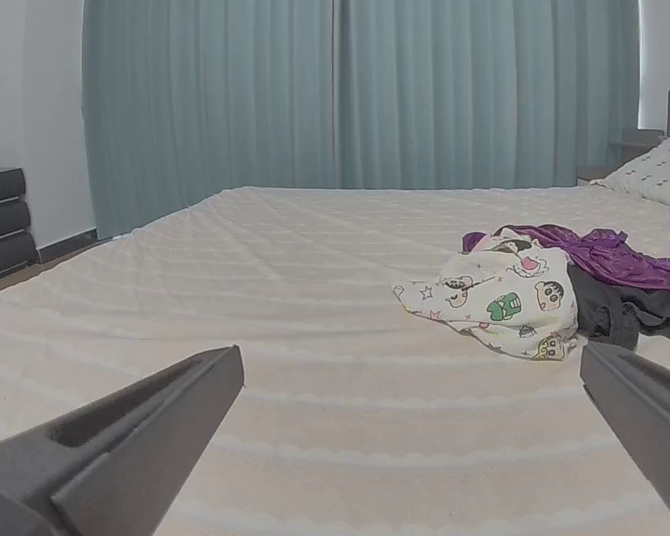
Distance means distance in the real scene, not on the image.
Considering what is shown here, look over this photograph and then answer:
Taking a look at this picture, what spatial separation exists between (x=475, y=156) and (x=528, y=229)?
3.937ft

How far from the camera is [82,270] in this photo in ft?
2.443

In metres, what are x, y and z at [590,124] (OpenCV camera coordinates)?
(1.326, -0.699, 1.534)

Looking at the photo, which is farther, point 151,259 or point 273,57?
point 273,57

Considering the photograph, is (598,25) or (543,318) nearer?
(543,318)

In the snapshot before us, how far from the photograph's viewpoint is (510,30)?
1.411 metres

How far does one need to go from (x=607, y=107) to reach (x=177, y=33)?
2433 mm

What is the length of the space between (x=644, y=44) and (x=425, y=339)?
6.504 ft

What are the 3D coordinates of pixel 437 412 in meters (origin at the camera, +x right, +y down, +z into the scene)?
(0.100, 0.154, 0.377)

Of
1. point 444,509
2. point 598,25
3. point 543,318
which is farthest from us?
point 598,25

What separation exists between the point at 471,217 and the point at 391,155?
2.817ft

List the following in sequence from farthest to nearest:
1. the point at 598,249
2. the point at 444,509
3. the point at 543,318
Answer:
the point at 598,249, the point at 543,318, the point at 444,509

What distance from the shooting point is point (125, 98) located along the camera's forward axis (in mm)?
1990

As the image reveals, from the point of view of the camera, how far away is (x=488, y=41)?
1.461 metres

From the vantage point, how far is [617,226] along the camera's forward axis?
823 millimetres

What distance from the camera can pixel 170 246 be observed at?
892 mm

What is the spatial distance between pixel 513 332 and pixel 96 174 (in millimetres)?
2596

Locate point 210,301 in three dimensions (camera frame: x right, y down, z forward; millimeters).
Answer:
(-209, 60, 636)

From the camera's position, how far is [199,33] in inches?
68.94

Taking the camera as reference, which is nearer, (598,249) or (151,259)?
(598,249)

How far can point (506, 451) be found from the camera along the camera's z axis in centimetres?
31.4

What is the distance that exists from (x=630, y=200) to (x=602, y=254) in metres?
0.793

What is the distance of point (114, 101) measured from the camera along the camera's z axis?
201.2 cm
